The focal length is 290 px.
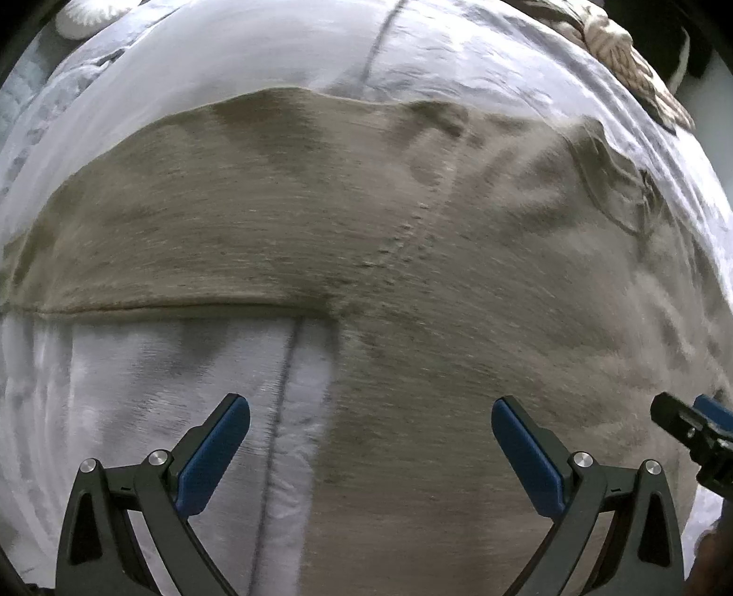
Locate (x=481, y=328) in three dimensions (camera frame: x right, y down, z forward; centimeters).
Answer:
(6.9, 1.8, 16.5)

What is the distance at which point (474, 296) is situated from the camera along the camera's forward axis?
0.171 meters

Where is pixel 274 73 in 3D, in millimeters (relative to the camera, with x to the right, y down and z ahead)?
(-93, -232, 221)

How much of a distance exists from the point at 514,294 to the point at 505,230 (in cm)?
4.8

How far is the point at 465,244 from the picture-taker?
182mm

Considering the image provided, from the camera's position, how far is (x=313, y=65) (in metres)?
0.229

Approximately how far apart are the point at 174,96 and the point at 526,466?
1.299 feet

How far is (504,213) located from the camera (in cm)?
19.2

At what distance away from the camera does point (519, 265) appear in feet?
0.592

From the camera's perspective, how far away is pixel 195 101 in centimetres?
20.2

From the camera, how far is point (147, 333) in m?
0.145

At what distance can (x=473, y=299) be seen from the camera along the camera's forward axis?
17.0 cm

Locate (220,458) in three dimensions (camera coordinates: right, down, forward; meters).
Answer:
(-0.051, 0.055, 0.080)

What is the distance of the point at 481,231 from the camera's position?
0.185 meters
